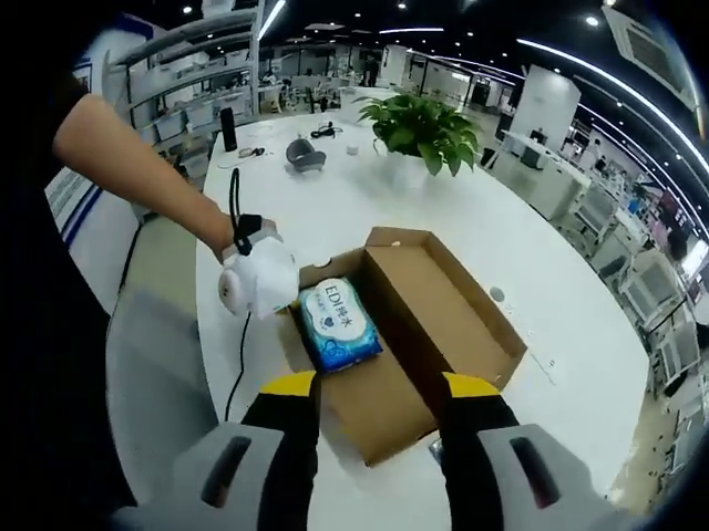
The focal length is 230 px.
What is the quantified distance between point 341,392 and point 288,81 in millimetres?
6325

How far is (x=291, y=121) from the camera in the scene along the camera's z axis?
1.216 m

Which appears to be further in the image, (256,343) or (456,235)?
(456,235)

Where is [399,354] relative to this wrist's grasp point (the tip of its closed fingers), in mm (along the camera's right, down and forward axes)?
(33, 80, 231)

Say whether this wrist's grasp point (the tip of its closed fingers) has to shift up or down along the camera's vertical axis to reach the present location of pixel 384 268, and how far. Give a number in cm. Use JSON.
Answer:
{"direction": "up", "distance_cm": 5.9}

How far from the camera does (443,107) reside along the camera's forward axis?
1.726ft

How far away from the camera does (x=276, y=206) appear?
0.587m

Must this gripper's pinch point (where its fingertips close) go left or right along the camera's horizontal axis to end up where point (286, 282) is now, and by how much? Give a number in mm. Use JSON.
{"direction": "left", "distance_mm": 97}

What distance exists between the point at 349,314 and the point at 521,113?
19.064ft

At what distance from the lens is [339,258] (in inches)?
14.54

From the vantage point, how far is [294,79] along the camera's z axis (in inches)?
155.22

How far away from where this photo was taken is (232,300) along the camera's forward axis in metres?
0.182

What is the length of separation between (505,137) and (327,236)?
3.953 metres

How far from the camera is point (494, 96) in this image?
388.1 cm

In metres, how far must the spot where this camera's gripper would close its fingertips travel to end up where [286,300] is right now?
0.144

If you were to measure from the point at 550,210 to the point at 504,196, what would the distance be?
2247mm

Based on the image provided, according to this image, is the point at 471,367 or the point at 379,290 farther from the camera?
the point at 379,290

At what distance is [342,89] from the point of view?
107.2 cm

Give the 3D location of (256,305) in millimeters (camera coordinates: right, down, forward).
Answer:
(-112, 34, 204)

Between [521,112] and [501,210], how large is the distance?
16.849ft

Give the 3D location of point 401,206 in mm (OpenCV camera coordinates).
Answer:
(84, -186, 649)

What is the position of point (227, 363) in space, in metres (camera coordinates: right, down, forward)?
(-0.238, 0.153, 0.310)

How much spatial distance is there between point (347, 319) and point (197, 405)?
0.294 meters

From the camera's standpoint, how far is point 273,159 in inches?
31.02

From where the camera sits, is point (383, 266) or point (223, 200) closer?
point (383, 266)

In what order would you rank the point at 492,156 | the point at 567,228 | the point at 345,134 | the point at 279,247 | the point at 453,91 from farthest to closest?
the point at 453,91
the point at 492,156
the point at 567,228
the point at 345,134
the point at 279,247

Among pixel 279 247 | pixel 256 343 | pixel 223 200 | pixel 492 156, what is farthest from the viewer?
pixel 492 156
